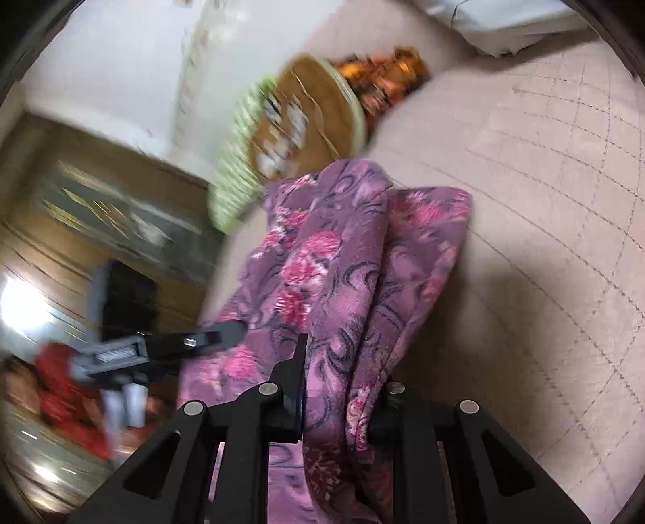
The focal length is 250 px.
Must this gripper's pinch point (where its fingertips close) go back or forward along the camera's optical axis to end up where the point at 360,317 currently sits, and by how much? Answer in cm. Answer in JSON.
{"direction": "back", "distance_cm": 2.9}

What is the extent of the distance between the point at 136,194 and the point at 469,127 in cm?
147.6

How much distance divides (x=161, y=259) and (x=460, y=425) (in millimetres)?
1394

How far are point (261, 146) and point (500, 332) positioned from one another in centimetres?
63.2

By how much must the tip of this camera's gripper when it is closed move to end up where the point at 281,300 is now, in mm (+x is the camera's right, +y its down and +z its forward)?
(-29, -22, 24)

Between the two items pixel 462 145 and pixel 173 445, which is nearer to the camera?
pixel 173 445

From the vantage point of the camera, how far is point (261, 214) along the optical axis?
27.71 inches

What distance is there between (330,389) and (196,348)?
0.116 meters

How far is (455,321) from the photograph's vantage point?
15.1 centimetres

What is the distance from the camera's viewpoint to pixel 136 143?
963mm

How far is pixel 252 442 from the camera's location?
2.21 inches

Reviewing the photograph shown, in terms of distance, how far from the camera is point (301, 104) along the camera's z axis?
0.388 metres

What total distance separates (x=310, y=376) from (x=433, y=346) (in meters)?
0.105

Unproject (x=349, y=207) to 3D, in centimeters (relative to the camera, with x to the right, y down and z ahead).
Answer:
(1.5, -4.5, 15.6)

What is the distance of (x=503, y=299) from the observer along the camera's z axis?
0.419ft

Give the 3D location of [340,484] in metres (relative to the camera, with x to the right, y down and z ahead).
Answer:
(0.006, 0.084, 0.074)

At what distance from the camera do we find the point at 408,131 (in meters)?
0.277

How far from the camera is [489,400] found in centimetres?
10.9

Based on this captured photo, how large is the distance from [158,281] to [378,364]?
52.61 inches

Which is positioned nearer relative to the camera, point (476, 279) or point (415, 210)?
point (476, 279)

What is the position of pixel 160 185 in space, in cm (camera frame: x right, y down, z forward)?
(-92.8, -50.9, 109.1)

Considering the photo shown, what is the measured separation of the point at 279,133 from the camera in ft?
1.724

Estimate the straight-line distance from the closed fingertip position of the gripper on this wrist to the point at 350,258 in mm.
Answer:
47

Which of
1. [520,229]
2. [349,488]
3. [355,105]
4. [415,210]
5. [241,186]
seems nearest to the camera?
[349,488]

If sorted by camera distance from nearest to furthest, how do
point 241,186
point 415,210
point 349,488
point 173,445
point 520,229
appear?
point 173,445, point 349,488, point 520,229, point 415,210, point 241,186

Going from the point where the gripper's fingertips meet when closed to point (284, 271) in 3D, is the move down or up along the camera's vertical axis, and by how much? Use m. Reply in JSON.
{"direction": "up", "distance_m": 0.040}

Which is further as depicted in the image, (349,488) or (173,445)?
(349,488)
